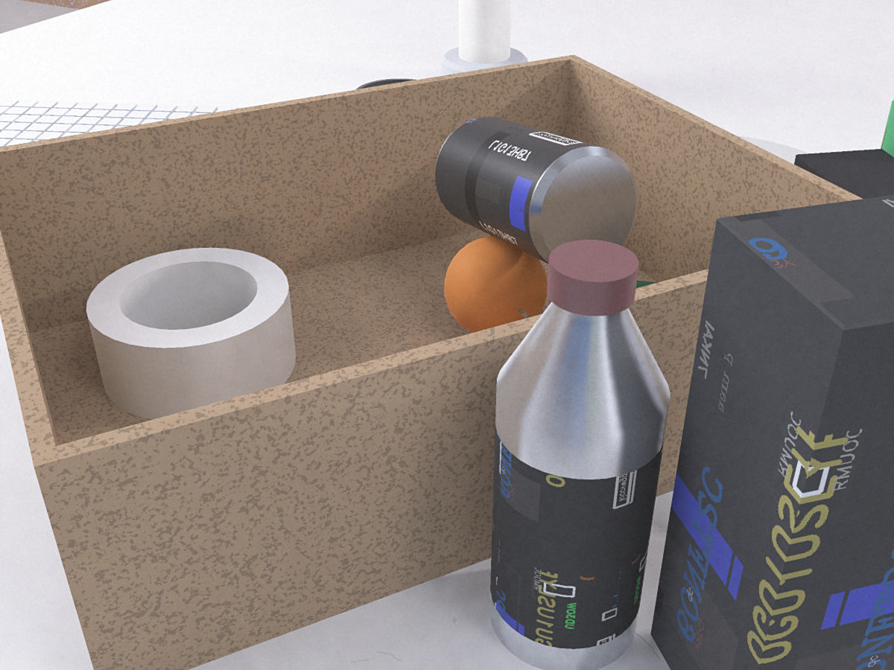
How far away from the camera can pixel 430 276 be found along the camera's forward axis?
0.672 m

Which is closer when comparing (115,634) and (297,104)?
(115,634)

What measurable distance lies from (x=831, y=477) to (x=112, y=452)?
231 millimetres

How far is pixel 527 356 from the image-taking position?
34.9cm

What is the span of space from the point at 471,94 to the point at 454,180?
0.407 feet

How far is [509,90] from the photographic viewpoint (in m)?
0.683

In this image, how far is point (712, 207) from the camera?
0.593 metres

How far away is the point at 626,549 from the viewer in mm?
372

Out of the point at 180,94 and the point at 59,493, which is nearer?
the point at 59,493

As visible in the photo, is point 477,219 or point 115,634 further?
point 477,219

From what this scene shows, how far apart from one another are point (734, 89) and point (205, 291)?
629 mm

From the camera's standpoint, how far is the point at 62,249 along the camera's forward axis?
597 mm

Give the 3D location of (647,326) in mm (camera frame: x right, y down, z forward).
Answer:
(86, -4, 427)

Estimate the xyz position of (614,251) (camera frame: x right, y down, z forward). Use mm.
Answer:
(58, -29, 340)

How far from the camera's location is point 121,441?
13.30 inches

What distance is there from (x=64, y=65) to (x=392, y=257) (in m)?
0.581

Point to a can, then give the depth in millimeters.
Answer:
[534, 186], 498 millimeters

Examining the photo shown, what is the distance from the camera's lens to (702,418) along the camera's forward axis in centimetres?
34.3
